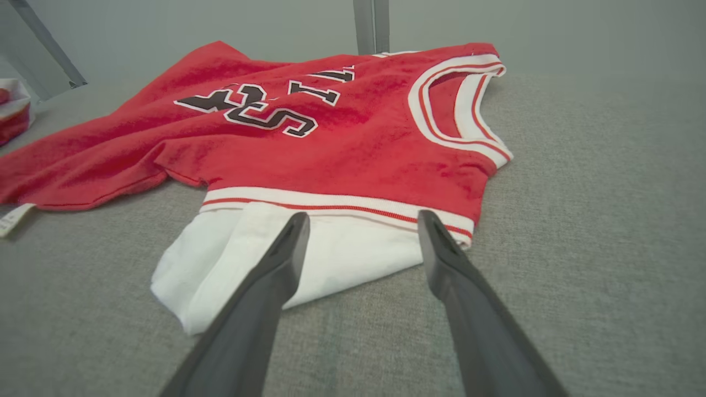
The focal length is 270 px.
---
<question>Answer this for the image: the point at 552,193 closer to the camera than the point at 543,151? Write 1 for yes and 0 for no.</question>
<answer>1</answer>
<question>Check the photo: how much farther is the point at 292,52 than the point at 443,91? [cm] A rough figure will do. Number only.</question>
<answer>41</answer>
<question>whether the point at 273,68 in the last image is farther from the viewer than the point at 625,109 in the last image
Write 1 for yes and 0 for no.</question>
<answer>1</answer>
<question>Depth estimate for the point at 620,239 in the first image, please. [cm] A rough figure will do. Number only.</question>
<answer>14</answer>
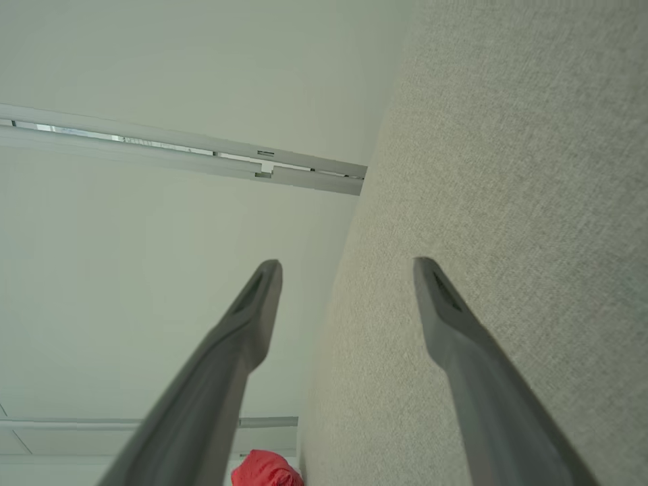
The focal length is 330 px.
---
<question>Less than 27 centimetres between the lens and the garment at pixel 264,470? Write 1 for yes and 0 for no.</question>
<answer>0</answer>
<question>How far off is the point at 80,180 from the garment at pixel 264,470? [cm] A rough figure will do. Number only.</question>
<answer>66</answer>
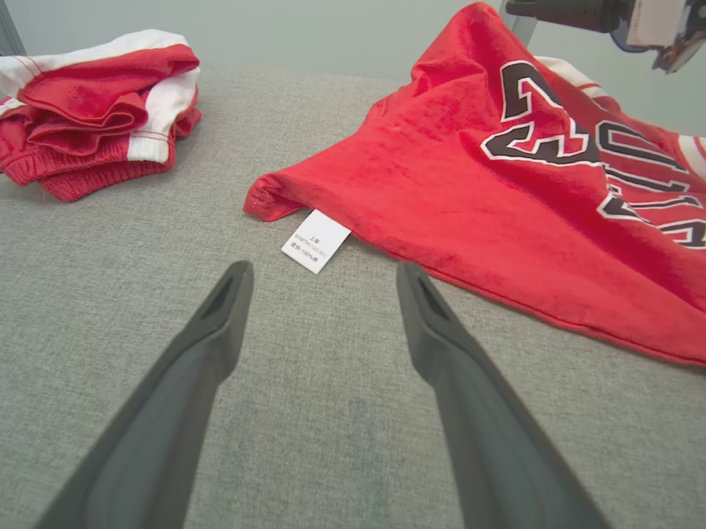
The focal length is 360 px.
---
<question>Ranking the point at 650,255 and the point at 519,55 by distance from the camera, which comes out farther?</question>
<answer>point at 519,55</answer>
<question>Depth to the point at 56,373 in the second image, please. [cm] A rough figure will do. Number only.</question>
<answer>98</answer>
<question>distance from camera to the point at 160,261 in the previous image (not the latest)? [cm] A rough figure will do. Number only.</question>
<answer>82</answer>
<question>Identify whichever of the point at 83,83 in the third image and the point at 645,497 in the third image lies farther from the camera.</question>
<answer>point at 83,83 in the third image</answer>
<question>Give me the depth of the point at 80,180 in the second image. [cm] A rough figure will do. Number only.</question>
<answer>69</answer>
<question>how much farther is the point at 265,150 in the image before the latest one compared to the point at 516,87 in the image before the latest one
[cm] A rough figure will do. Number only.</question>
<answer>54</answer>
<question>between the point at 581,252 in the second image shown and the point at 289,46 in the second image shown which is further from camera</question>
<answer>point at 289,46 in the second image shown</answer>
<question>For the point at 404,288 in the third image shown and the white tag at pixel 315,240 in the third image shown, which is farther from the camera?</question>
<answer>white tag at pixel 315,240 in the third image shown</answer>
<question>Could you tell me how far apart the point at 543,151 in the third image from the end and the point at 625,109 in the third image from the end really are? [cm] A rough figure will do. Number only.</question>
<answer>11</answer>
